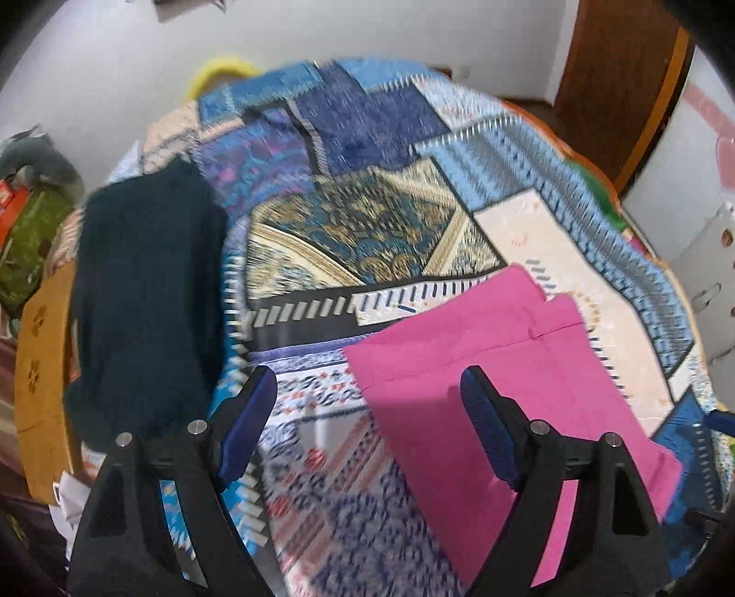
Taking depth into account, pixel 410,115 and pixel 405,439 are 42.8 centimetres apart.
As far as I can tell, pixel 405,439 is 15.8 centimetres from the camera.
The direct distance between pixel 179,414 and pixel 397,241 works out to 23.0 centimetres.
Of pixel 280,494 and pixel 389,161, the shallower in depth is pixel 280,494.
